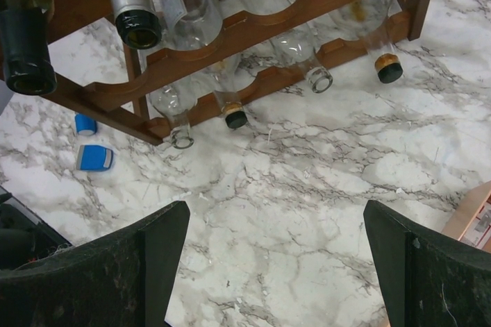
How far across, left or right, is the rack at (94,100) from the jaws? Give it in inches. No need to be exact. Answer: left 9 inches
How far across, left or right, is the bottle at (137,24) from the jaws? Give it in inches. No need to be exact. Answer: left 4 inches
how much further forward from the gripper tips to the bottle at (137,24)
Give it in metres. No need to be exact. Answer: about 0.12 metres
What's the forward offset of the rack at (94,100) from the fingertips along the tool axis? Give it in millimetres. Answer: about 208 millimetres
